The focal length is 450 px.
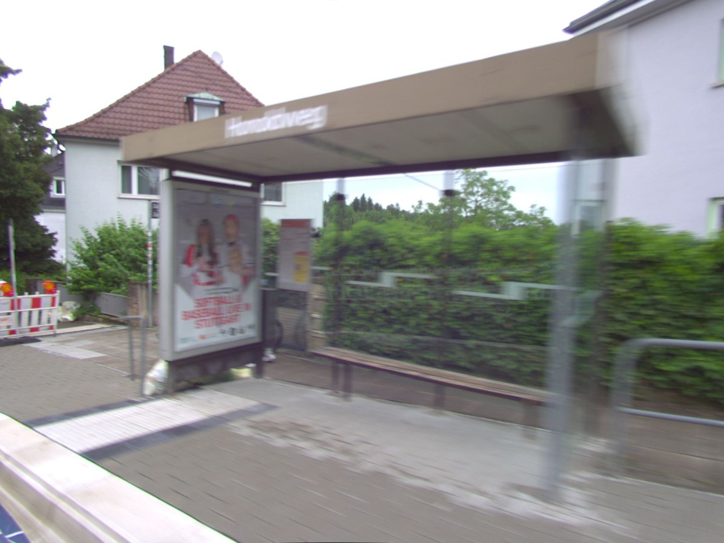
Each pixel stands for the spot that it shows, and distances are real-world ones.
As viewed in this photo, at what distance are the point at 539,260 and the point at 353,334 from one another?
9.85 ft

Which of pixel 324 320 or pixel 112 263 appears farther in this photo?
pixel 112 263

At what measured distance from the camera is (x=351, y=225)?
721cm

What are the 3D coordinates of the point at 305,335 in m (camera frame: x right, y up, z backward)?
(-1.03, -1.14, -8.21)

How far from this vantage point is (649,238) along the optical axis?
16.9ft

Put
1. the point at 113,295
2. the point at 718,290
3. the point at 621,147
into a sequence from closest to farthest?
the point at 621,147 < the point at 718,290 < the point at 113,295

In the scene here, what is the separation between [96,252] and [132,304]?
3.45 m

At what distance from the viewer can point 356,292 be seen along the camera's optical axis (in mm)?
7184

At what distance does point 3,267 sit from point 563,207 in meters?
25.2

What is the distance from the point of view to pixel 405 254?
265 inches

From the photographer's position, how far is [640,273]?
17.1 ft

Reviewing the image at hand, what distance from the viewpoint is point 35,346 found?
9023 mm

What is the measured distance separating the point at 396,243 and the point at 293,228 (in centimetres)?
205

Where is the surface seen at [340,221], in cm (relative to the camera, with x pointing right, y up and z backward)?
(-24, 54, -496)

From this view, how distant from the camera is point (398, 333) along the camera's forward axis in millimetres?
6869

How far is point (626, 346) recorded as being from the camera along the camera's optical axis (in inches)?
210

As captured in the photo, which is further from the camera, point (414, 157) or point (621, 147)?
point (414, 157)

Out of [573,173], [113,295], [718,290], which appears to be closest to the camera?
[573,173]

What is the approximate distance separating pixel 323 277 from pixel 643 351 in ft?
20.5

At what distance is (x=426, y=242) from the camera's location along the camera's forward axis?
664cm

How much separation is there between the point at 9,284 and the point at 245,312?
1762 cm

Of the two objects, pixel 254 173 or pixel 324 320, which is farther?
pixel 324 320

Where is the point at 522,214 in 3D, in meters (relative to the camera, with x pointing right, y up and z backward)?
(11.33, 3.91, -32.74)
